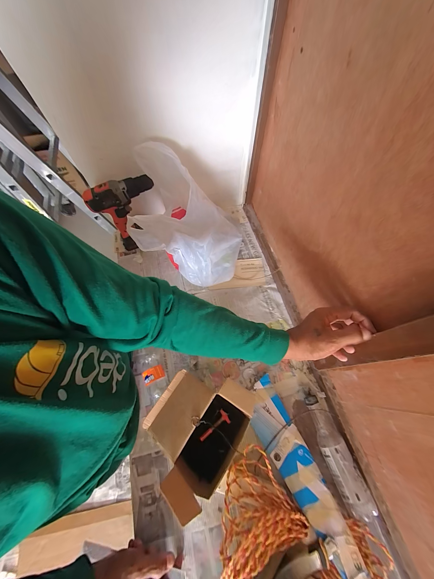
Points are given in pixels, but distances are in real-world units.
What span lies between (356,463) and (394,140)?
59.0 centimetres

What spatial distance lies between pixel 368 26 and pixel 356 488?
72.8 cm

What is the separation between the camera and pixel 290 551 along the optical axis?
1.222 ft

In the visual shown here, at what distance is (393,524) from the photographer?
0.377 meters

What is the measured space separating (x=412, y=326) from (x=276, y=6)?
57.8cm

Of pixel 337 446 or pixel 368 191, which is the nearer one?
pixel 368 191

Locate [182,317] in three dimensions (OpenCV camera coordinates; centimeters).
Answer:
(-5.2, 4.3, 30.2)

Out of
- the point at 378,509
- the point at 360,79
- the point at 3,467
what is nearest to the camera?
the point at 3,467

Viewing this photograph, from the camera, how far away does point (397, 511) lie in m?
0.374

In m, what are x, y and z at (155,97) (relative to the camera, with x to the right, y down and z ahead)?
(-0.151, -0.475, 0.496)

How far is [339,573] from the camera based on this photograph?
339 mm

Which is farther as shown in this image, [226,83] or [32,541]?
[32,541]

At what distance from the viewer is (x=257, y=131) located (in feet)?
1.785

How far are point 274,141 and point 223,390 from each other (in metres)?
0.603

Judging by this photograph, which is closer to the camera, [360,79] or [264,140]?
[360,79]

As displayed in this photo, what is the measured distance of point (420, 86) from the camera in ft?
0.688

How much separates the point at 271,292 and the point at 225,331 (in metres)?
0.363

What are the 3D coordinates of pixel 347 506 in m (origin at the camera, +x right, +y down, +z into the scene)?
(0.257, 0.427, 0.391)

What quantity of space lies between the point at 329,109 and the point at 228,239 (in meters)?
0.344

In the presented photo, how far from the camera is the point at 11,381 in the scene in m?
0.162

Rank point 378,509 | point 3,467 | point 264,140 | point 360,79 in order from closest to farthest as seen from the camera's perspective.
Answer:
point 3,467, point 360,79, point 378,509, point 264,140

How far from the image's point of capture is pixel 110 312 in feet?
0.748

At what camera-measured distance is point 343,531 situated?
0.356 metres
